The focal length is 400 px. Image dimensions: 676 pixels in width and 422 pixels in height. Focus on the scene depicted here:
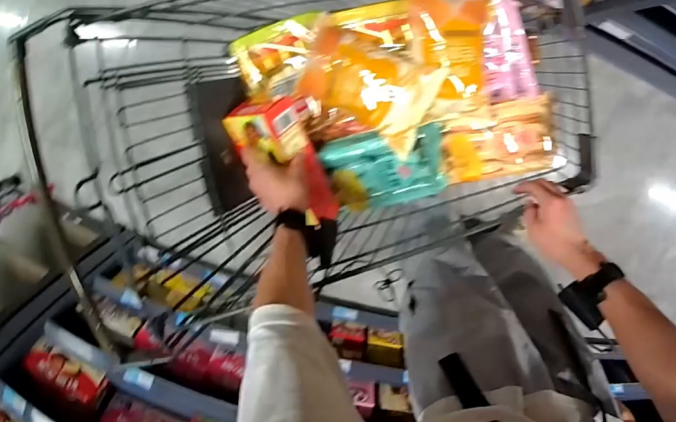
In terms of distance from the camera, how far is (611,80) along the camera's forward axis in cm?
99.3

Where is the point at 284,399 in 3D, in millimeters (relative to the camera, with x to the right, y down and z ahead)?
(-53, 157, 307)

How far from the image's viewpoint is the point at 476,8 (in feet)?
1.687

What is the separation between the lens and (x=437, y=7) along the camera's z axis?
0.523 meters

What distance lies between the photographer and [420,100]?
0.545 metres

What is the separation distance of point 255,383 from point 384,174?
0.444 meters

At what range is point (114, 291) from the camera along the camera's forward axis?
1103mm

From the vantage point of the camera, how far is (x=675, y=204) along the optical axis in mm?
1282

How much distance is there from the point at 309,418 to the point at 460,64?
0.495m

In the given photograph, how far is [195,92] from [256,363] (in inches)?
17.50

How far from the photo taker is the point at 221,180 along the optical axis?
2.160ft

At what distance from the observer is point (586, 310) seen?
0.399 m

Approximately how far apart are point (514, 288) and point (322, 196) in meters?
0.472

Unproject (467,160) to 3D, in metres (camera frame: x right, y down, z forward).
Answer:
(0.223, -0.088, 0.655)

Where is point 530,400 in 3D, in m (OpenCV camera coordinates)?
(0.235, 0.261, 0.436)

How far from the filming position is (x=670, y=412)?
0.815 ft
